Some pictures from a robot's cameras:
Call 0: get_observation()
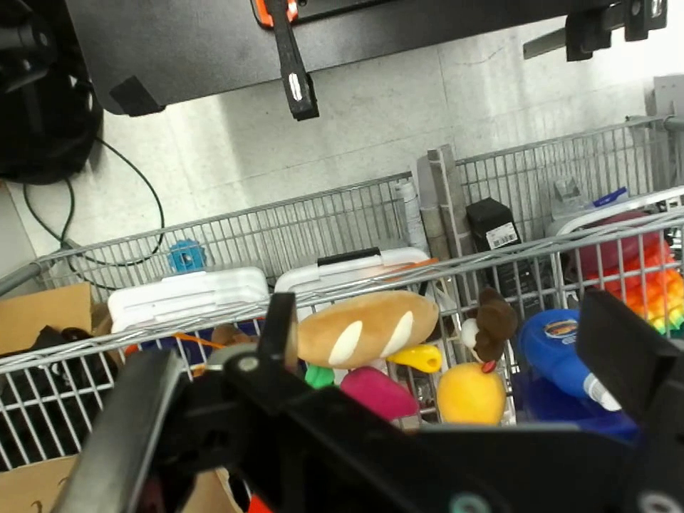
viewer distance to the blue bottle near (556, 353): 45.4 centimetres
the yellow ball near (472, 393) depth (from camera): 48.6 centimetres
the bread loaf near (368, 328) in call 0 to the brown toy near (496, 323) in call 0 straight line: 11.9 centimetres
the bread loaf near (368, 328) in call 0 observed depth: 46.3 centimetres
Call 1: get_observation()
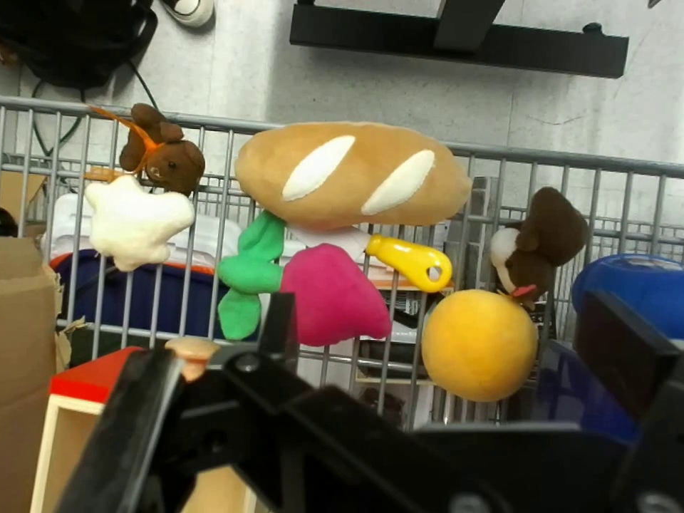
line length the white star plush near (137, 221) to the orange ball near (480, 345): 22.0 centimetres
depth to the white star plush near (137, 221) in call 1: 32.8 centimetres
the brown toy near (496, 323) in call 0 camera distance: 47.6 centimetres
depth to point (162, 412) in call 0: 10.0 centimetres
